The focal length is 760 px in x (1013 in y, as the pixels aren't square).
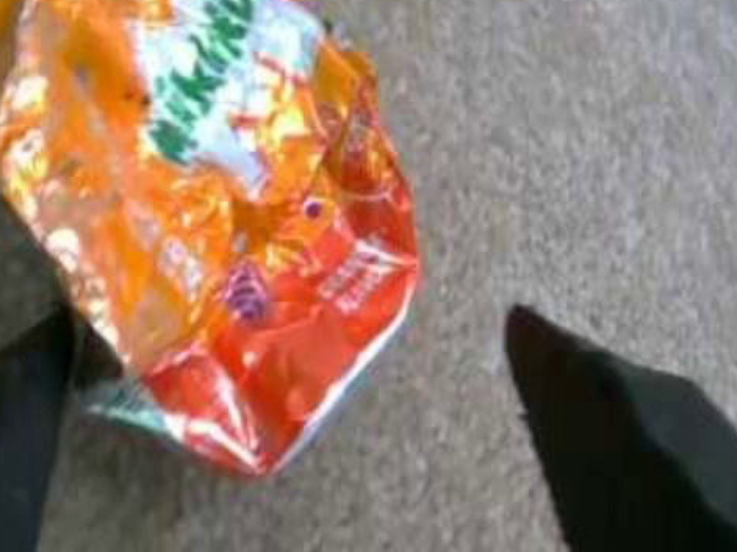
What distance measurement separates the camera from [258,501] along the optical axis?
150 mm

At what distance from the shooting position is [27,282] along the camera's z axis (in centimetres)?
14.1

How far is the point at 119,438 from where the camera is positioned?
0.138 meters

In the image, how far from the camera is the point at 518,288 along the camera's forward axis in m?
0.210

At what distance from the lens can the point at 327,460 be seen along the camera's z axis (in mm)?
162
